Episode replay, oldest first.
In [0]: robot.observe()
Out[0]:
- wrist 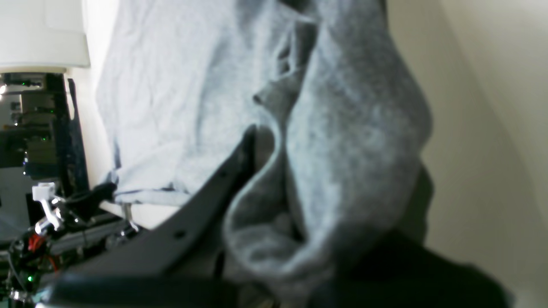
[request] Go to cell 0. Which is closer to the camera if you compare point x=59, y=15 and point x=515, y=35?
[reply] Point x=515, y=35.
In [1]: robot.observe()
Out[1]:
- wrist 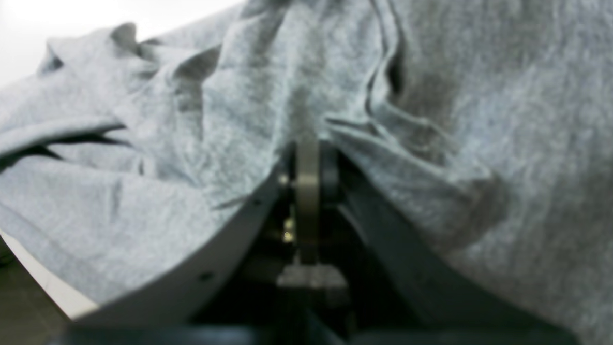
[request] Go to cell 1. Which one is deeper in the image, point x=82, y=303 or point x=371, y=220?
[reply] Point x=82, y=303 lies farther out.
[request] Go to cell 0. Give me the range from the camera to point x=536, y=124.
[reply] I'd say 7.9 centimetres.
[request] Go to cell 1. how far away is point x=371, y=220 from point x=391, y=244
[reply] About 1.0 centimetres apart.
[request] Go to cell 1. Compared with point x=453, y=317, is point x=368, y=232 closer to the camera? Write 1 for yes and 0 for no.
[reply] 0
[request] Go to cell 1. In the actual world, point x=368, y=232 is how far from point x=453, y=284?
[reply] About 2.3 centimetres, straight-line.
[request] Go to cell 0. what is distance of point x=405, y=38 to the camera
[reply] It's 10.1 centimetres away.
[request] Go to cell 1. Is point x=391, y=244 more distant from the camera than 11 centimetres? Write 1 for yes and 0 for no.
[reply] 0
